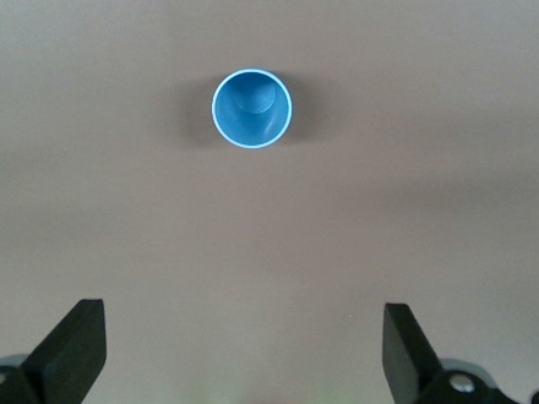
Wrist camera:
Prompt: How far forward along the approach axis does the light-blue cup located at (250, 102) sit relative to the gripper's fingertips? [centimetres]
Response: Approximately 41.2 centimetres.

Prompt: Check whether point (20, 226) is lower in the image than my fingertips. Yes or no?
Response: No.

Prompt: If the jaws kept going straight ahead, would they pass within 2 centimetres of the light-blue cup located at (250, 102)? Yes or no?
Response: no

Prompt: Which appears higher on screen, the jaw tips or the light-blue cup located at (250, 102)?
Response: The light-blue cup located at (250, 102).

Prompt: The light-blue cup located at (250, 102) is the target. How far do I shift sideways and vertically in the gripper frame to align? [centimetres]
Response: Left by 2.0 centimetres, up by 5.8 centimetres.

